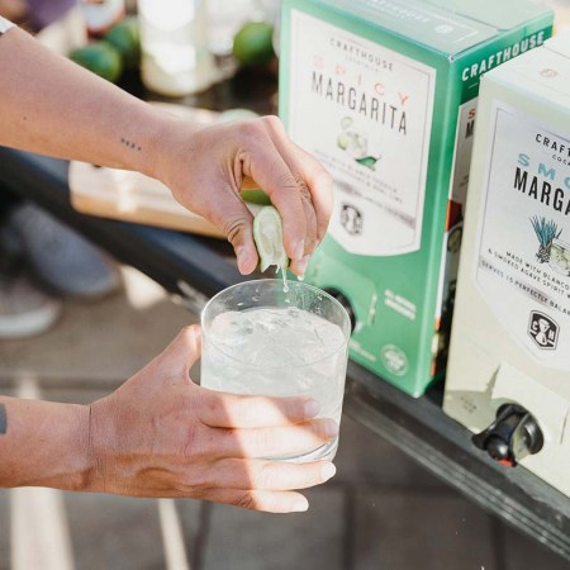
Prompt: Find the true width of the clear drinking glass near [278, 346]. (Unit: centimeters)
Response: Probably around 7.9 centimeters.

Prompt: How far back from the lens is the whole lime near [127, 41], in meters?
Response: 1.372 meters from the camera.

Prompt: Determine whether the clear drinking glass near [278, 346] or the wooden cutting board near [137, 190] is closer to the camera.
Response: The clear drinking glass is in front.

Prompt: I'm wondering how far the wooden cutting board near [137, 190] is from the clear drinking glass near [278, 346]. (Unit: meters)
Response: Roughly 0.342 meters.

